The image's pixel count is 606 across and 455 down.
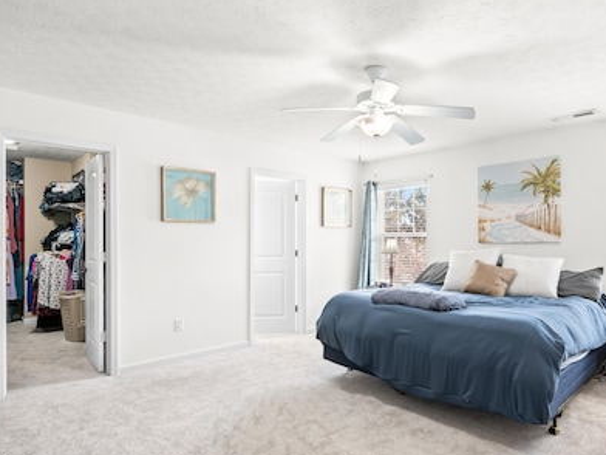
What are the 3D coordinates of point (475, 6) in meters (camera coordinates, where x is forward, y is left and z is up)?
(2.01, -0.86, 1.09)

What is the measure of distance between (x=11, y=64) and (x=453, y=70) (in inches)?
116

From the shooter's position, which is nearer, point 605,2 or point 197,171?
point 605,2

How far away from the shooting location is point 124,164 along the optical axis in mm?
4191

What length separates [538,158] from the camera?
13.7 ft

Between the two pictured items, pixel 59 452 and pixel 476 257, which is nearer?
pixel 59 452

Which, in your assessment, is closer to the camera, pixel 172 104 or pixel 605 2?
pixel 605 2

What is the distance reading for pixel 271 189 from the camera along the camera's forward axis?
18.5 feet

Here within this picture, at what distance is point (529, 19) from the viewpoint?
209 centimetres

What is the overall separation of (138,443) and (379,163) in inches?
178

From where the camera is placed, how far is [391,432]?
261cm

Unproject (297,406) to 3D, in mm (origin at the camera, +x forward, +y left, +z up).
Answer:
(3111, 19, -1318)

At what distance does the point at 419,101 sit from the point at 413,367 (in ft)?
6.95

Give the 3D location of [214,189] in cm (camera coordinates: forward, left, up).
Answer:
(469, 91, 40)

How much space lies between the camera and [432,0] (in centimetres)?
199

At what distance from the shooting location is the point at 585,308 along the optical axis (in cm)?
307

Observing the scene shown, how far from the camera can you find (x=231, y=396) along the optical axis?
3370 mm

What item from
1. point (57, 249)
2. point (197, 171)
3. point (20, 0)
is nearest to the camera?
point (20, 0)

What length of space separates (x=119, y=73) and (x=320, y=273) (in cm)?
345

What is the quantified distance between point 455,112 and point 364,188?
3.42 meters

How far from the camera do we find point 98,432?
286 centimetres

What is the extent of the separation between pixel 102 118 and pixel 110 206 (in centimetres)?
78

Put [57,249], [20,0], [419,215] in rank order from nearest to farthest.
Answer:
1. [20,0]
2. [419,215]
3. [57,249]
